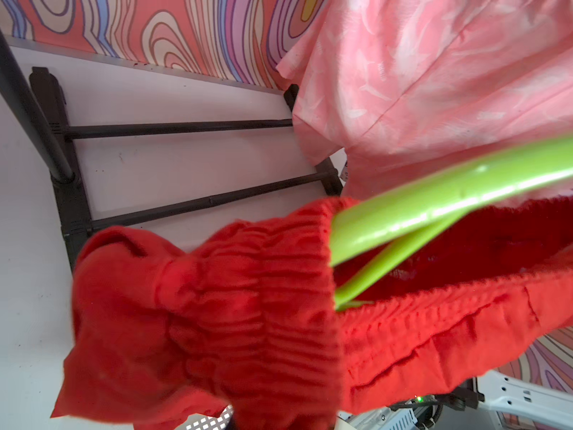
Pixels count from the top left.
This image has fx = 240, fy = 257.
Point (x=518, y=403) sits 44.0cm from the camera.
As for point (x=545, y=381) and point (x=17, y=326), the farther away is point (x=545, y=381).
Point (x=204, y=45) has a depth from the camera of 54.9cm.
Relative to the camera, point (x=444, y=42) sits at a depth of 32.9cm.
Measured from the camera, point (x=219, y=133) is 55.2cm away.
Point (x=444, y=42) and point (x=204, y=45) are 48.5cm apart.
